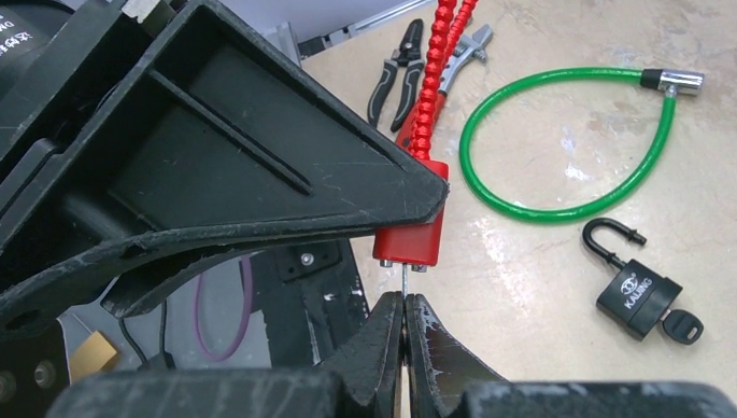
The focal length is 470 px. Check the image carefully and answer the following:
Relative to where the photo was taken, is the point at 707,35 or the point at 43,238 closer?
the point at 43,238

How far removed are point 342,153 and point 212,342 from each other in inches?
17.36

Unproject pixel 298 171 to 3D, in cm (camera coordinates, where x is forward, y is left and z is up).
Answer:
(12.8, 1.8, 1.0)

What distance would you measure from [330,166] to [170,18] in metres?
0.06

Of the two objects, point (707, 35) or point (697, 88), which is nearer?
point (697, 88)

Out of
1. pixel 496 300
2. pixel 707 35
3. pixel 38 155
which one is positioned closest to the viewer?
pixel 38 155

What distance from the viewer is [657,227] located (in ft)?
1.36

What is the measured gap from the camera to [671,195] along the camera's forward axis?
0.42 metres

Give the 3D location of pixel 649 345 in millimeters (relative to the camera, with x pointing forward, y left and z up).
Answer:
(375, -241, -117)

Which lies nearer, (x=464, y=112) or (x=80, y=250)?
(x=80, y=250)

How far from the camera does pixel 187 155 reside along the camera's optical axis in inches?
5.10

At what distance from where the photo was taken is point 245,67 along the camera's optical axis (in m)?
0.13

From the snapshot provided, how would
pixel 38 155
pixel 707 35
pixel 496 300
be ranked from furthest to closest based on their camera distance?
pixel 707 35 > pixel 496 300 > pixel 38 155

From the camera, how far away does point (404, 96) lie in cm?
57.4

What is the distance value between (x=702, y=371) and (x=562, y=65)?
35.2cm

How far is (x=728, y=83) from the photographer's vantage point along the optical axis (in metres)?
0.45

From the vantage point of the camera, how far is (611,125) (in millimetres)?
476

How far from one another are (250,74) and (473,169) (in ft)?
1.30

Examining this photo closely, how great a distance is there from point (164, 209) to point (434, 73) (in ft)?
0.27

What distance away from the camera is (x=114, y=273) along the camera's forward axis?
0.420 ft

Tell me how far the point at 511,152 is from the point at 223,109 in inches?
16.56

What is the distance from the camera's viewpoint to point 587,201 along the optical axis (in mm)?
448

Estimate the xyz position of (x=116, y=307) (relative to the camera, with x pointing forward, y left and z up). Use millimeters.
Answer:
(171, 88, -35)
